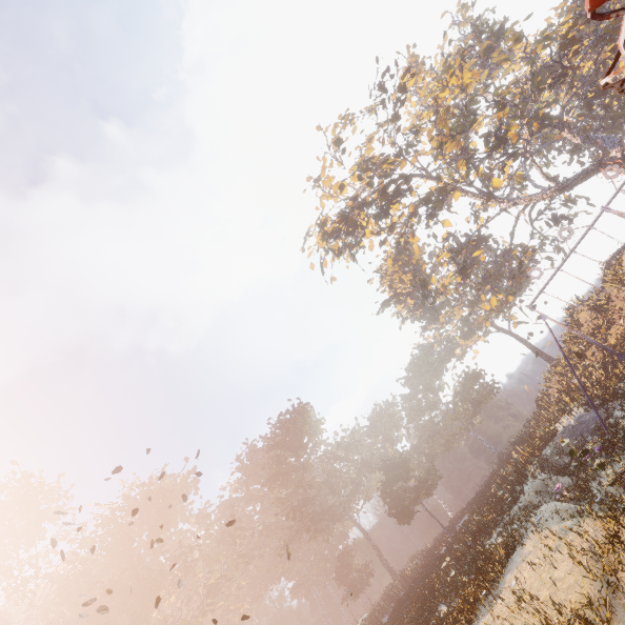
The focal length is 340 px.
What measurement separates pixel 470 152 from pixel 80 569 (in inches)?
2633

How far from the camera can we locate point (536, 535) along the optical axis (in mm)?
10591

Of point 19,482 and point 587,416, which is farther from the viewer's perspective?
point 19,482

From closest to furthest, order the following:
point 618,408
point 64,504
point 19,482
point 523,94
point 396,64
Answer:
point 618,408 < point 396,64 < point 523,94 < point 19,482 < point 64,504

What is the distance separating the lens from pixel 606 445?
15024 millimetres

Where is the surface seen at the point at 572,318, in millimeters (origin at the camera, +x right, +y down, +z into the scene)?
(24112, 448, 31191)

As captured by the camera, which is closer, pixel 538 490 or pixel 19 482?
pixel 538 490

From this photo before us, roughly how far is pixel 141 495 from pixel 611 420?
60165 millimetres

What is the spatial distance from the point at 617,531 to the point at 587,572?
1.19 meters

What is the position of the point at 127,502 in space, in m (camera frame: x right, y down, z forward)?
(-32.73, 33.56, 60.60)

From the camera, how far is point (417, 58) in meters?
42.0

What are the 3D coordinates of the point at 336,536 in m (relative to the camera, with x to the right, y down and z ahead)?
(4.58, 42.35, 65.13)

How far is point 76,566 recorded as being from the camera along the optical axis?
40574 mm

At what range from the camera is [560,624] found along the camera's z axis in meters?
6.87

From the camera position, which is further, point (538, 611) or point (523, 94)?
point (523, 94)

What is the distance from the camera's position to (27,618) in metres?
36.4

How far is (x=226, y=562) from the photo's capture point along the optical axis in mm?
48898

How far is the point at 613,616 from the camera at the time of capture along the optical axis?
5993mm

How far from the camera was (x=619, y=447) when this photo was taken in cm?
1334

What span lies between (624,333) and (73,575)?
201ft

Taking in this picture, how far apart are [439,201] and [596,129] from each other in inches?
1125

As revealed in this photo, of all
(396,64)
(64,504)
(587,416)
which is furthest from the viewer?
(64,504)

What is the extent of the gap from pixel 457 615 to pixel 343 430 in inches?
1740
